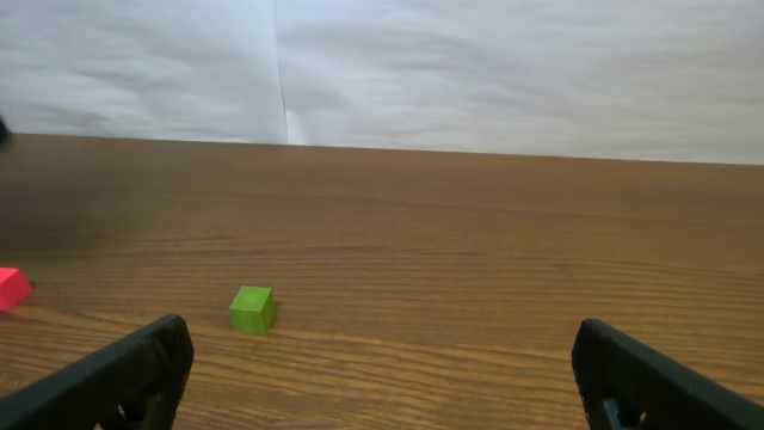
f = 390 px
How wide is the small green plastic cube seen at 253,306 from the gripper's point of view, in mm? About 36 millimetres
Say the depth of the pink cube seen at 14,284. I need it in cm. About 34.0 centimetres
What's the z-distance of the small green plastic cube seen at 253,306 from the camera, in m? About 0.308 metres
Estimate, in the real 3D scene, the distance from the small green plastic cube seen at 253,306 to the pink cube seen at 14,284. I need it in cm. About 22.4 centimetres
